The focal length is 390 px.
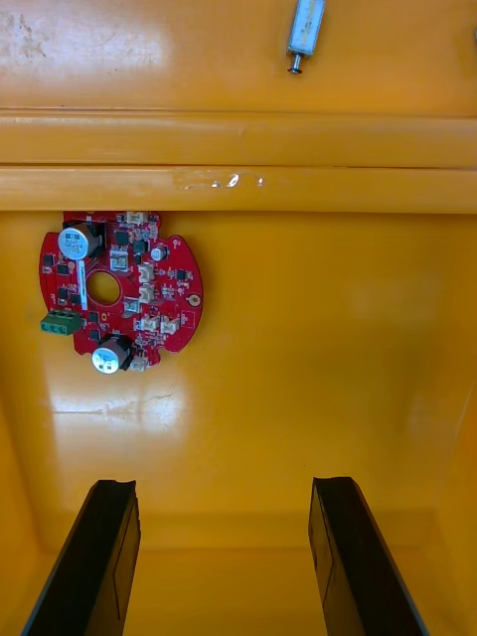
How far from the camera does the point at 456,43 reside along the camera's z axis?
0.567ft

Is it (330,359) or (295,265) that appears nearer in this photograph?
(295,265)

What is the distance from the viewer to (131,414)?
0.252 metres

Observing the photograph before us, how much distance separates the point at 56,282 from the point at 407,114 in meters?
0.197

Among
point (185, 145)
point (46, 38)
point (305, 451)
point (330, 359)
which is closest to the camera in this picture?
point (185, 145)

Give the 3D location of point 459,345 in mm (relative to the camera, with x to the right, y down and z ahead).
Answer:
(139, 22, 234)

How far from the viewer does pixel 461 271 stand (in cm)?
21.6

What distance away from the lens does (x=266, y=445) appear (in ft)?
0.864

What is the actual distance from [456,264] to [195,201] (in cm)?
15.9

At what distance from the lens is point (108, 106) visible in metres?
0.182

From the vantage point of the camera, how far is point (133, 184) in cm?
13.4

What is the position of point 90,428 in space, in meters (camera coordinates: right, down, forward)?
(-0.091, 0.079, 0.256)

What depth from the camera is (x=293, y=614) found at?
275 millimetres

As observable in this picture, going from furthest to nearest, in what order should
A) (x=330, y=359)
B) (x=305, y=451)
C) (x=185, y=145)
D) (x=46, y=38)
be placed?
(x=305, y=451) → (x=330, y=359) → (x=46, y=38) → (x=185, y=145)

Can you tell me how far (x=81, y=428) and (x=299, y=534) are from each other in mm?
184

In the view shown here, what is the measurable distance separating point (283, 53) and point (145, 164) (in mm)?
94

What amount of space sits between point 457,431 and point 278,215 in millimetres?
193

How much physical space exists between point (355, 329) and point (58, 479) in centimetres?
22.8

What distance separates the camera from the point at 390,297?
0.726 ft

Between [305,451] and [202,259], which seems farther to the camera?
[305,451]

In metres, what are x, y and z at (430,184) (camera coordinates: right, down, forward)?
(0.070, -0.043, 0.135)

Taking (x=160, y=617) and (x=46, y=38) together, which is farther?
(x=160, y=617)

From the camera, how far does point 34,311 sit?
223 millimetres
